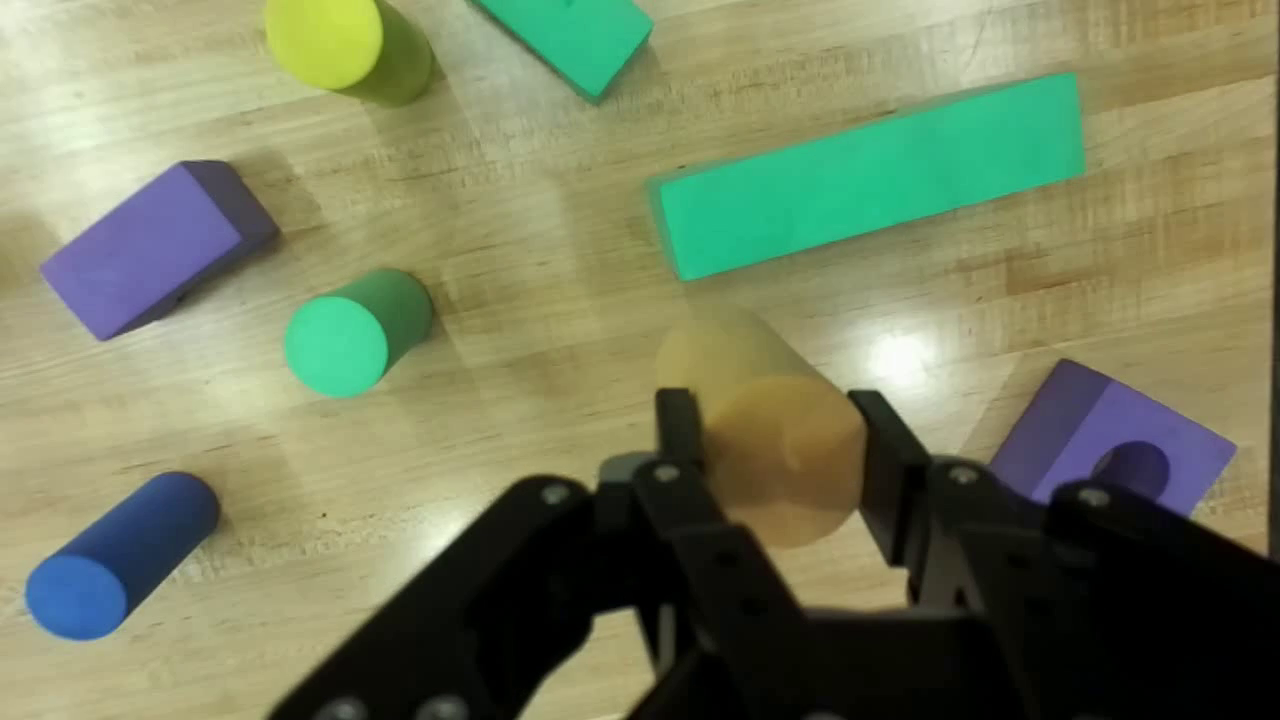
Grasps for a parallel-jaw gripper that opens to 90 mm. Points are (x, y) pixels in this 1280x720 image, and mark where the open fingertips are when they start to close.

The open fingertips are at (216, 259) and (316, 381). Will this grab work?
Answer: No

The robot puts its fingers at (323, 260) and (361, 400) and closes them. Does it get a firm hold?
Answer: Yes

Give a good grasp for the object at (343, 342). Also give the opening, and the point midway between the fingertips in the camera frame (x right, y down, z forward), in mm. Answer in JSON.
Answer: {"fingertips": [[314, 268], [406, 389]], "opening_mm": 60, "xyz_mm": [-113, -12, 298]}

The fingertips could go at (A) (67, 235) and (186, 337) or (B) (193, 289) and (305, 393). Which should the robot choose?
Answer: A

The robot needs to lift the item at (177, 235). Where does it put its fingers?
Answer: [[129, 188], [227, 303]]

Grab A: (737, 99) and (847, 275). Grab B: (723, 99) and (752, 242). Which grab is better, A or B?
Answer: A

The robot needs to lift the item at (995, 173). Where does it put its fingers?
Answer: [[832, 100], [860, 249]]

